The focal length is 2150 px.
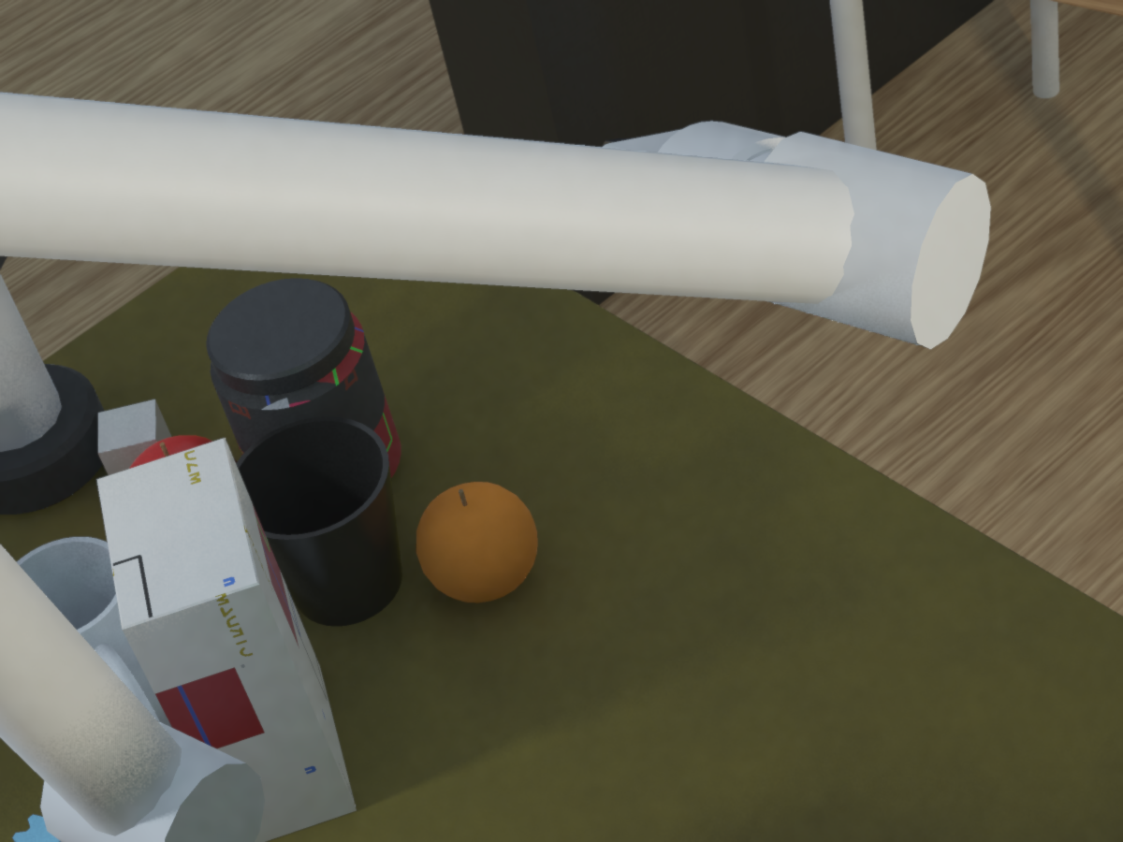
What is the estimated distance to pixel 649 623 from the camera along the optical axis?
1.071 m

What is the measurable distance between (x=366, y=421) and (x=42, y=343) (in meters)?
1.312

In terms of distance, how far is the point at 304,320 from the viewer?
111.1 centimetres

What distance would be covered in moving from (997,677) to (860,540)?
0.360ft

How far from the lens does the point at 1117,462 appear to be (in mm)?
1958

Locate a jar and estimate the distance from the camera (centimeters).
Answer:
[295, 363], 108.9 centimeters

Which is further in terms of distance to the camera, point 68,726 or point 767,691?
point 767,691

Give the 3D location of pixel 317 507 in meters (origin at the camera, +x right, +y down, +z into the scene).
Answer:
(-0.128, 0.045, 1.127)

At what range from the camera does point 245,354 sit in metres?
1.100

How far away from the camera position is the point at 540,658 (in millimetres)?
1068

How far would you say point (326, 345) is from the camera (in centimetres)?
109.4

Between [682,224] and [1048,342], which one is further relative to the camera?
[1048,342]

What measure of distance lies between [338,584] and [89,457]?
211mm

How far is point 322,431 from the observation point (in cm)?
110.0

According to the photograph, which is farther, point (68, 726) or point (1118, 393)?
point (1118, 393)

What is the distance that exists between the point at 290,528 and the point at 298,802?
169 mm

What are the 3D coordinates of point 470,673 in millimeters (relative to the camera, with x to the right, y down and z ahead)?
(-45, 125, 1069)

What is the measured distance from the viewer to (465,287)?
1276 mm
